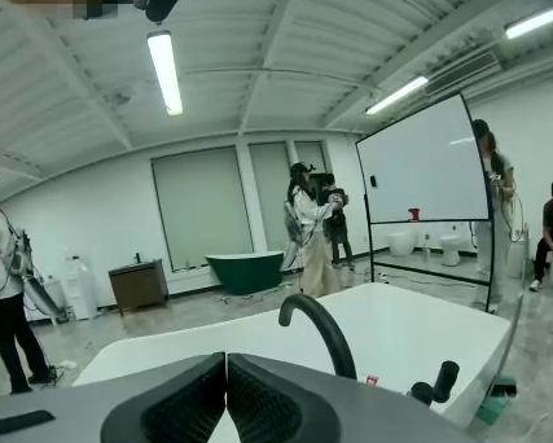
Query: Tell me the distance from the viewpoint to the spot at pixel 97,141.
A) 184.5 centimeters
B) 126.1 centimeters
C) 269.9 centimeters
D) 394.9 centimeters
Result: C)
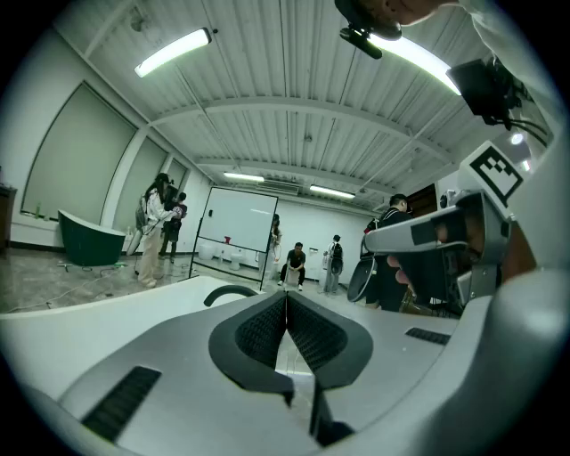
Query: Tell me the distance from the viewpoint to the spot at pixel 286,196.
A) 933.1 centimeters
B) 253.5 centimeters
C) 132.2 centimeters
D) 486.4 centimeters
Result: D)
